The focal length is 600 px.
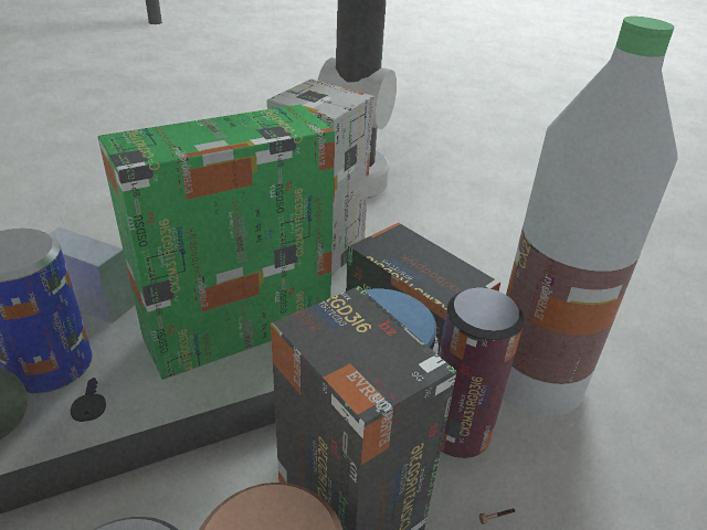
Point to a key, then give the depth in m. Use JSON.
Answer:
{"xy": [88, 404], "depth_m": 0.495}

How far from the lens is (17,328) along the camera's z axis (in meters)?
0.461

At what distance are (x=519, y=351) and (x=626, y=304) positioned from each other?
0.221 m

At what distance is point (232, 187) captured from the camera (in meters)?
0.455

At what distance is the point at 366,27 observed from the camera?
672 millimetres

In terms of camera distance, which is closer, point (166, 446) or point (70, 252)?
point (166, 446)

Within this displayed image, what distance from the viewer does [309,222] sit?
0.511 metres

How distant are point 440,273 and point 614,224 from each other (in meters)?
0.184

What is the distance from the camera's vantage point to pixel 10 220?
708 mm

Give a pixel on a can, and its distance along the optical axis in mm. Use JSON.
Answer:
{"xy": [478, 364], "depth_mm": 403}

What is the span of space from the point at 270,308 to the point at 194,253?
0.322ft

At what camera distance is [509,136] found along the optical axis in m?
0.972

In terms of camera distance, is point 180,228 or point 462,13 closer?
point 180,228

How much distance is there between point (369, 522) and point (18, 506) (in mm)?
244

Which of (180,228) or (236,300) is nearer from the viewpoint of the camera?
(180,228)

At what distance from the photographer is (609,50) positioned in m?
1.415

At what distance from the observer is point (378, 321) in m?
0.336

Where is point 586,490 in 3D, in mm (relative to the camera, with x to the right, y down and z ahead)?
(176, 172, 447)

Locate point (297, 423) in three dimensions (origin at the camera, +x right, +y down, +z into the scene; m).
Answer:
(-0.032, 0.091, 0.351)
